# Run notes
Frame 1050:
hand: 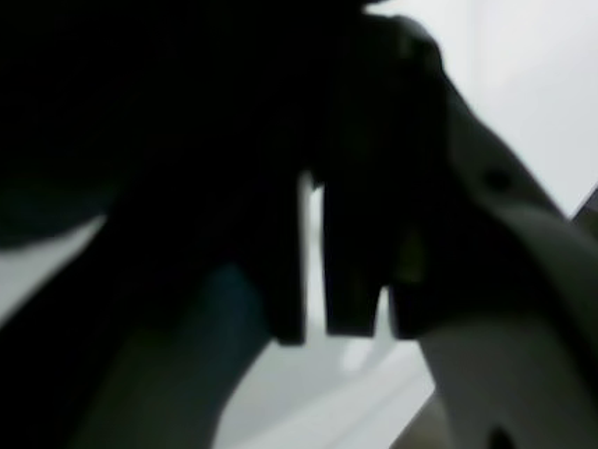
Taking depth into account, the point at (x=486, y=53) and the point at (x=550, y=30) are twenty-three millimetres apart.
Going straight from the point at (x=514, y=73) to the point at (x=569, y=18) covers twenty-two millimetres.
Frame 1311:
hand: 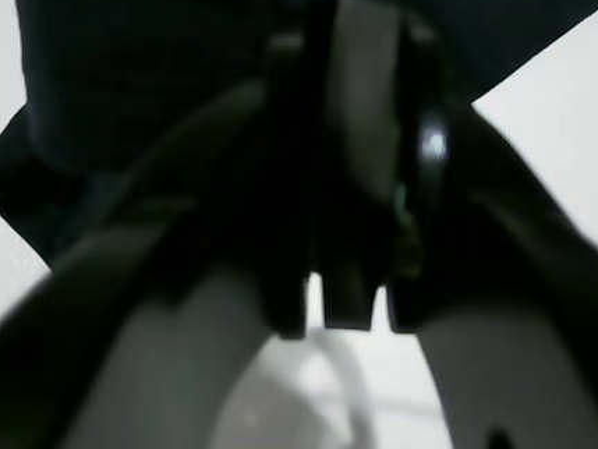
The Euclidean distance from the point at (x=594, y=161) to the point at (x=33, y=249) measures two hundred fifty-three millimetres.
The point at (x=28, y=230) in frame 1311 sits three hundred thirty-three millimetres from the camera.
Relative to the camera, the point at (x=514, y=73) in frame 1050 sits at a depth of two hundred sixteen millimetres.
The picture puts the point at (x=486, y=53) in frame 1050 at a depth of two hundred four millimetres.
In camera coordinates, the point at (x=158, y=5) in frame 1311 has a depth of two hundred ninety-nine millimetres.
